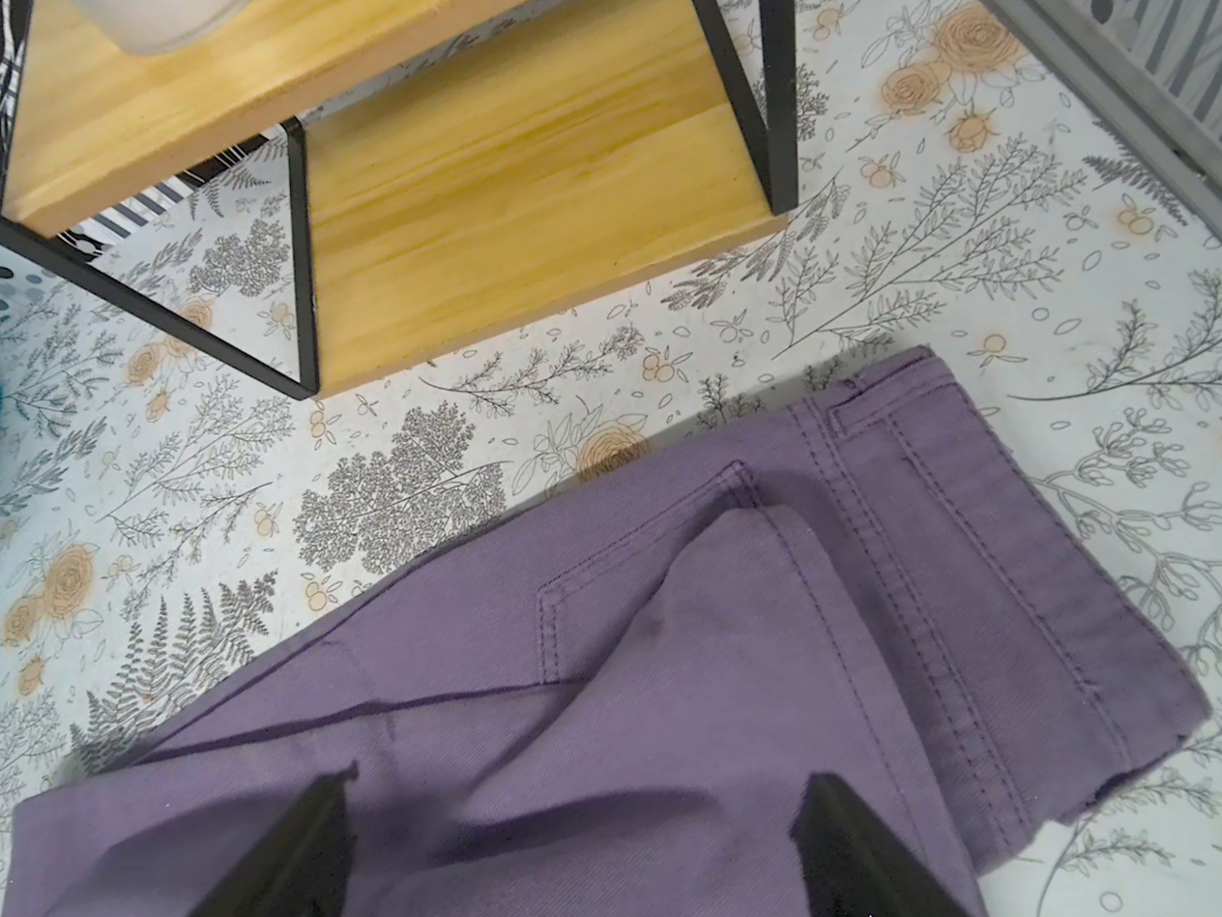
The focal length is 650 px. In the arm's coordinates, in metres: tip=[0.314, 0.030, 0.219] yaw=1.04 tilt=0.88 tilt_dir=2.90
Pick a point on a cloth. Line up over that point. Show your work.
Cloth: at (812, 593)
Going straight down, the gripper lands at: (731, 745)
Error right in the picture ≈ 0.038 m
Error up in the picture ≈ 0.051 m
Picture right, in the arm's axes = (cos(yaw), sin(yaw)) = (cos(1.04), sin(1.04)) = (0.506, 0.862)
Picture up, in the arm's axes = (-sin(yaw), cos(yaw)) = (-0.862, 0.506)
Move = error right · picture right + error up · picture up = 0.038 · (0.506, 0.862) + 0.051 · (-0.862, 0.506) = (-0.025, 0.059) m
New position = tip + move = (0.314, 0.030) + (-0.025, 0.059) = (0.289, 0.089) m
Distance to move = √((-0.025)² + 0.059²) = 0.064 m
Lined up before moving (within 0.02 m)? 0.064 ≥ 0.02, so no
